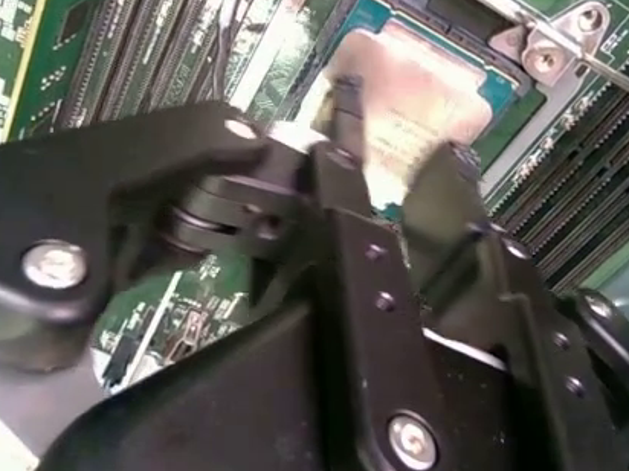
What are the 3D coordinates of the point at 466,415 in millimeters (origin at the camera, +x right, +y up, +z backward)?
(20, -23, -80)

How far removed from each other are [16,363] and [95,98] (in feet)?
0.365

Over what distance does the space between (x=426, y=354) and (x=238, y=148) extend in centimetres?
4.8

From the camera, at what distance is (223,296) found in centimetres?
21.1

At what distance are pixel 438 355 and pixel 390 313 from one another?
0.043 feet

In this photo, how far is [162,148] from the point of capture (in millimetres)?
93

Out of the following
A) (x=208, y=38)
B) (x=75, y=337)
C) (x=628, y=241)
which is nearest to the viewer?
(x=75, y=337)

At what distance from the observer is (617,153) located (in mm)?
156

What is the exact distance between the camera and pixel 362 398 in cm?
6.5

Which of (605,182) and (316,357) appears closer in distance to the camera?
(316,357)

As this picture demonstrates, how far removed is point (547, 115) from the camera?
15.3 cm

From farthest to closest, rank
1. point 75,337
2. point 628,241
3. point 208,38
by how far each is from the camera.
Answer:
point 628,241 > point 208,38 > point 75,337

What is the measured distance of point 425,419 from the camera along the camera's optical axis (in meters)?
0.066

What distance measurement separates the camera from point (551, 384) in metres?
0.082

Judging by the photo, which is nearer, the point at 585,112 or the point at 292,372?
the point at 292,372

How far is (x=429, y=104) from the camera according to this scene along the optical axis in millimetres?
148

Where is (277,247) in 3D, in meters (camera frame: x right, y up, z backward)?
(-0.007, -0.002, -0.109)

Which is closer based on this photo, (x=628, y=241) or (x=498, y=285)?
(x=498, y=285)

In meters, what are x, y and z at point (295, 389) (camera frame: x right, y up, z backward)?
(-0.002, -0.018, -0.071)

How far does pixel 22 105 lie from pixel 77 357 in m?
0.088

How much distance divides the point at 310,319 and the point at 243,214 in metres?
0.029

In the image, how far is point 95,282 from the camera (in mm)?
68
